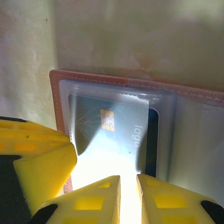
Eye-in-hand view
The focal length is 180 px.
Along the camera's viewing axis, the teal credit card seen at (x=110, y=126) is ninety-eight millimetres out.
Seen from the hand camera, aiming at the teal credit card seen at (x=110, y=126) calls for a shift up.
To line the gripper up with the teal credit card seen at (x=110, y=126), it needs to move ten millimetres to the left.
